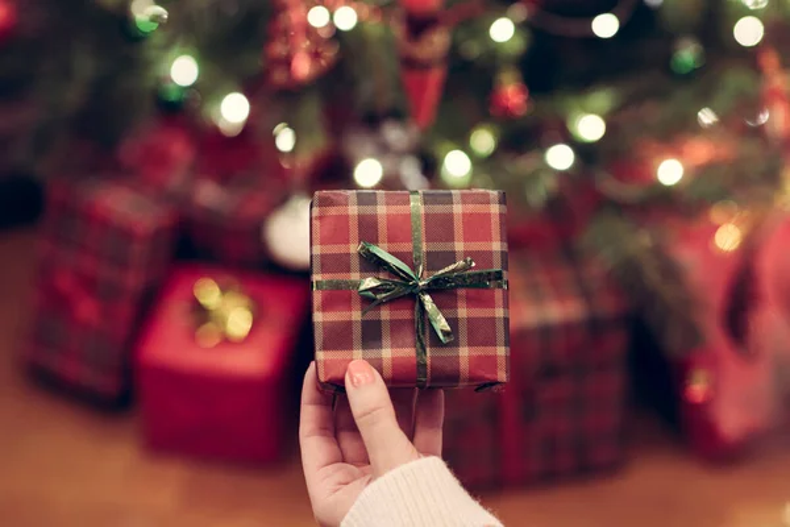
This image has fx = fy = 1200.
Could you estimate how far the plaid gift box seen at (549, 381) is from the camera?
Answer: About 4.5 feet.
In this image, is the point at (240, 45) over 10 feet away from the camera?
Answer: no
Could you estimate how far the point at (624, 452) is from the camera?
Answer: Estimated at 4.7 feet.
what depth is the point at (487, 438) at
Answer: Around 4.5 feet.
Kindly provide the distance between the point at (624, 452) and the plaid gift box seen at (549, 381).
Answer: 0.5 feet
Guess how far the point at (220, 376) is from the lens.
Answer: It's 4.4 feet away.
